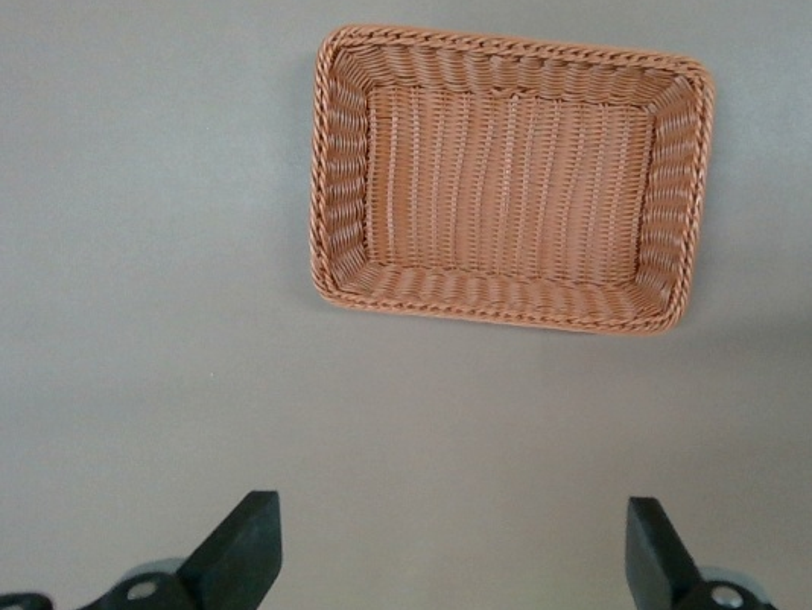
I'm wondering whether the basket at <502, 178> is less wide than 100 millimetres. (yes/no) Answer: No
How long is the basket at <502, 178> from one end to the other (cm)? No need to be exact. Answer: About 31 centimetres
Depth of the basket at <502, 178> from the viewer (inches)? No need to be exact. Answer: About 20 inches
